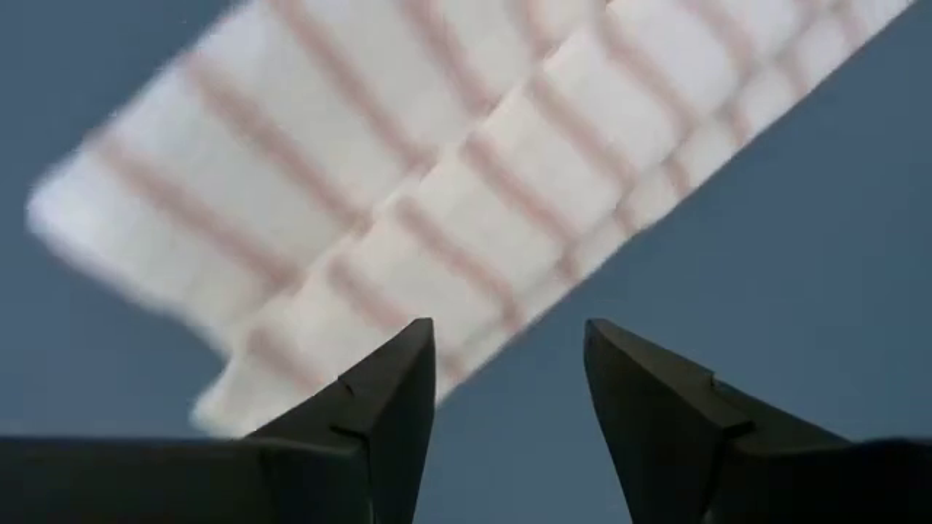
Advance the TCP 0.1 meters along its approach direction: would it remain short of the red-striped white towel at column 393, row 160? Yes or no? no
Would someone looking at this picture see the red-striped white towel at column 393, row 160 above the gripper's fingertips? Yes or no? yes
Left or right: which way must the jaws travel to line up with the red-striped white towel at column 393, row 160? left
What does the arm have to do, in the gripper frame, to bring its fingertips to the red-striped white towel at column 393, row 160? 0.037 meters left, then 0.034 meters up, then 0.072 meters forward
